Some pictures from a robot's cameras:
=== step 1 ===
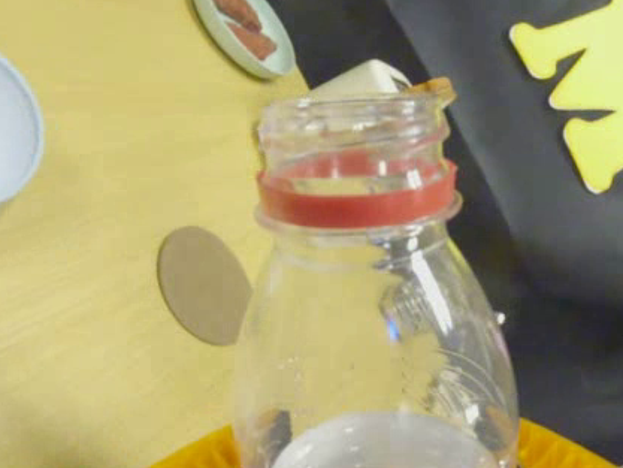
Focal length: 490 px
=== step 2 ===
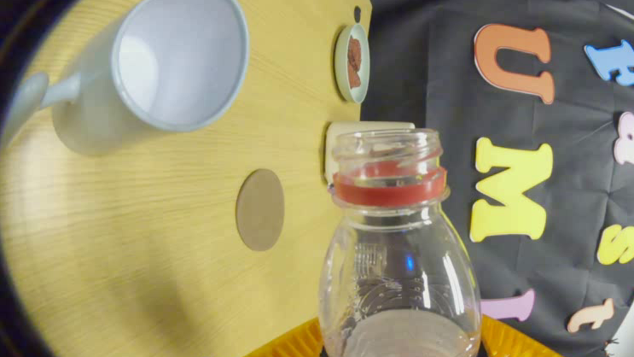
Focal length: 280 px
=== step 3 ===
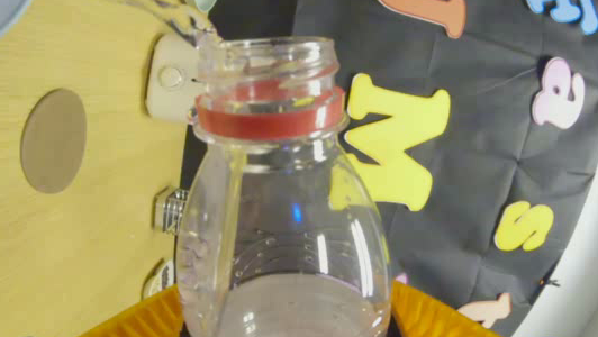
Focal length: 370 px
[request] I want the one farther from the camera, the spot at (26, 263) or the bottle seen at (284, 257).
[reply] Comparing the spot at (26, 263) with the bottle seen at (284, 257), the object at greater depth is the spot at (26, 263).
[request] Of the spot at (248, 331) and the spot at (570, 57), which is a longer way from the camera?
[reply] When the spot at (248, 331) and the spot at (570, 57) are compared by camera distance, the farther is the spot at (570, 57).
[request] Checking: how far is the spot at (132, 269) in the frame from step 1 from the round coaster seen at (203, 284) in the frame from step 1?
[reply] The 3D distance between the spot at (132, 269) in the frame from step 1 and the round coaster seen at (203, 284) in the frame from step 1 comes to 0.065 meters.
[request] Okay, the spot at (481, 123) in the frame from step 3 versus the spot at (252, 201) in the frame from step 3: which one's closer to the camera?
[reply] Looking at the spot at (481, 123) in the frame from step 3 and the spot at (252, 201) in the frame from step 3, the camera sits closer to the spot at (252, 201) in the frame from step 3.
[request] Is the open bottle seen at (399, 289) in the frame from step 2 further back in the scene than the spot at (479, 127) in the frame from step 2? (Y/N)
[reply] N.
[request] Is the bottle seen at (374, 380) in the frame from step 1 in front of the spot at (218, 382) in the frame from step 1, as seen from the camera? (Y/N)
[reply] Y.
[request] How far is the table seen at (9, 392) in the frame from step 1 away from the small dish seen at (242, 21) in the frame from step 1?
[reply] The table seen at (9, 392) in the frame from step 1 and the small dish seen at (242, 21) in the frame from step 1 are 0.630 meters apart.
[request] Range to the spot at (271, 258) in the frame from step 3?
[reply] From where the picture was taken, the spot at (271, 258) in the frame from step 3 is about 0.087 meters away.
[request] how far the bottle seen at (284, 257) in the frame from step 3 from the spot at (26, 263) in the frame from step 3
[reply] Measured point to point, the bottle seen at (284, 257) in the frame from step 3 and the spot at (26, 263) in the frame from step 3 are 0.288 meters apart.
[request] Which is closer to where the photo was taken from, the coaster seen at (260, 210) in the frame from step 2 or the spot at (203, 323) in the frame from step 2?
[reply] The coaster seen at (260, 210) in the frame from step 2 and the spot at (203, 323) in the frame from step 2 differ in depth, and the closer of them is the spot at (203, 323) in the frame from step 2.
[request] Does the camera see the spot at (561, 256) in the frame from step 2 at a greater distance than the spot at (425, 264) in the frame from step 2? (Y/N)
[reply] Y.
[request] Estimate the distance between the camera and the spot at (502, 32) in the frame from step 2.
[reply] The depth at the spot at (502, 32) in the frame from step 2 is 0.676 meters.
